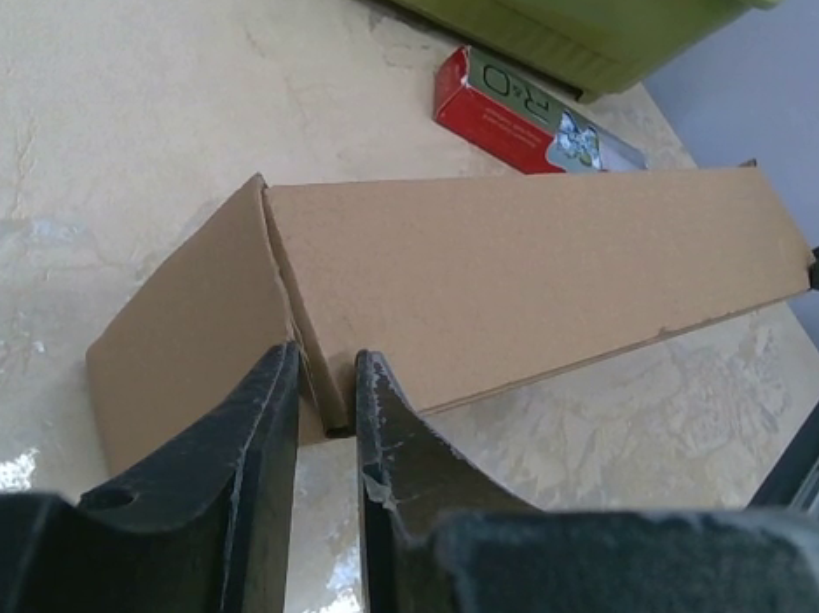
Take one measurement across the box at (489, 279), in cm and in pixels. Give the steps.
True size ≈ 29.5 cm
Edge pixels: (102, 336), (800, 234)
Size in the image = √((800 - 102)² + (336 - 234)²) = 705 px
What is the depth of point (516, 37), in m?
0.541
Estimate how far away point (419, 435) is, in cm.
9.5
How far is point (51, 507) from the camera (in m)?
0.036
